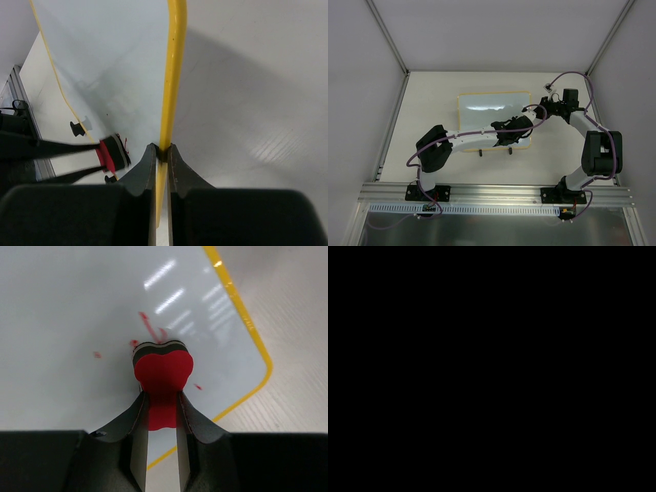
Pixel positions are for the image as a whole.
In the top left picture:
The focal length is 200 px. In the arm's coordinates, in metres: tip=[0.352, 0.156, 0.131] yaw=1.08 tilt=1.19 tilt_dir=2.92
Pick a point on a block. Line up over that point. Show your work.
Block: pixel (109, 153)
Where the gripper would land: (217, 157)
Gap right in the picture ≈ -0.073 m
Gap up in the picture ≈ 0.001 m
Picture right, in the arm's axes = (cos(yaw), sin(yaw)) = (cos(1.08), sin(1.08)) = (0.471, 0.882)
Picture up, in the arm's axes = (-sin(yaw), cos(yaw)) = (-0.882, 0.471)
Move = gap right * picture right + gap up * picture up = -0.073 * (0.471, 0.882) + 0.001 * (-0.882, 0.471) = (-0.035, -0.064) m
Target = tip + move = (0.352, 0.156) + (-0.035, -0.064) = (0.317, 0.092) m
Distance to move = sqrt((-0.035)^2 + (-0.064)^2) = 0.073 m
Lined up to begin with (within 0.02 m)? 0.073 >= 0.02, so no
